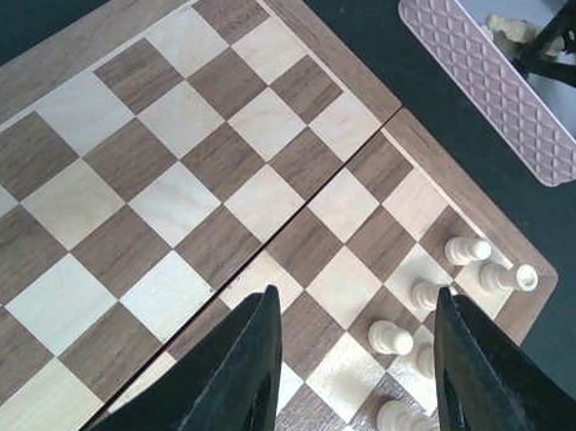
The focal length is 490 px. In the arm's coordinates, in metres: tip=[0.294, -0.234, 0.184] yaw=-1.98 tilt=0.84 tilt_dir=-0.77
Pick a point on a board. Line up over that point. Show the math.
Board: pixel (181, 119)
Where the gripper would land: (244, 316)
Gap right in the picture: about -0.039 m
Gap up in the picture: about 0.092 m
Picture right, in the arm's axes = (cos(yaw), sin(yaw)) = (cos(-1.98), sin(-1.98)) = (-0.398, -0.917)
Picture up, in the arm's axes = (-sin(yaw), cos(yaw)) = (0.917, -0.398)
Move = gap right * picture right + gap up * picture up = -0.039 * (-0.398, -0.917) + 0.092 * (0.917, -0.398) = (0.100, -0.001) m
Goal = tip + move = (0.294, -0.234) + (0.100, -0.001) = (0.394, -0.235) m
Length of the move = sqrt(0.100^2 + (-0.001)^2) = 0.100 m
Already lined up (within 0.02 m)? 0.100 >= 0.02, so no
